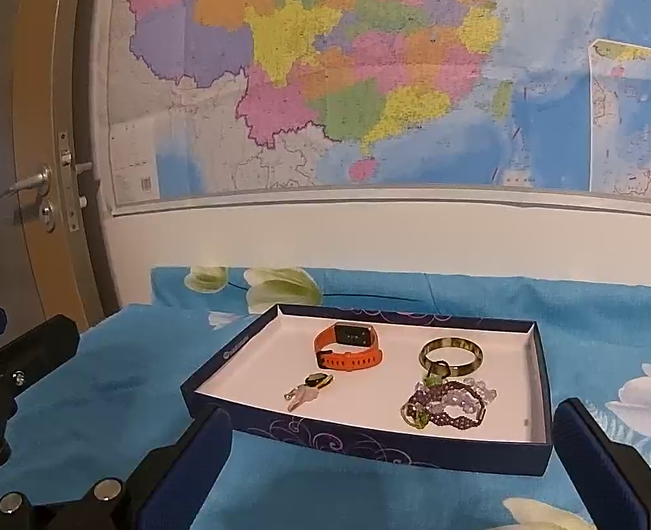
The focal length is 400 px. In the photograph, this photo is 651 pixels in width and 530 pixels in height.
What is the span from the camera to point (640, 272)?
376mm

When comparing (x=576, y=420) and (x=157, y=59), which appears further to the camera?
(x=157, y=59)

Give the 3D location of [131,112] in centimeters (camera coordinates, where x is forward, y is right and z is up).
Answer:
(61.0, -35.3, 27.1)

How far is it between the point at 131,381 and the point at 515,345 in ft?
1.352

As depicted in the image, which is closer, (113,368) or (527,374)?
(527,374)

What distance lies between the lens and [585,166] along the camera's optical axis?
0.377 meters

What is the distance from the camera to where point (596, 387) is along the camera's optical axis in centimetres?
28.4

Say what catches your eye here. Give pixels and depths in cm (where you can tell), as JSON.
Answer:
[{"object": "dark blue tray", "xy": [375, 448], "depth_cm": 25.2}, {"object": "green-yellow bangle", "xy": [451, 354]}, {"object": "orange watch", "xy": [349, 347]}]

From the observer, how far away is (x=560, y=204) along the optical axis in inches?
15.84

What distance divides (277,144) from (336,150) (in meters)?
0.087

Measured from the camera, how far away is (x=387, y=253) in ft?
1.654

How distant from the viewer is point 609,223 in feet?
1.252

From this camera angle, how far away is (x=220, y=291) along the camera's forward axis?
59.4cm

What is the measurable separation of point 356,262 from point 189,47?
1.401 ft

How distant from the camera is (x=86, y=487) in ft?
0.777

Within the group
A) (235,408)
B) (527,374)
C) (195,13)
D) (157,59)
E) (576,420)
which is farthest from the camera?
(157,59)

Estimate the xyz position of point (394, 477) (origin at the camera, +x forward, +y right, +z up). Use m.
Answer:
(0.239, 0.043, -0.144)

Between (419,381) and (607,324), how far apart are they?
25.7 centimetres
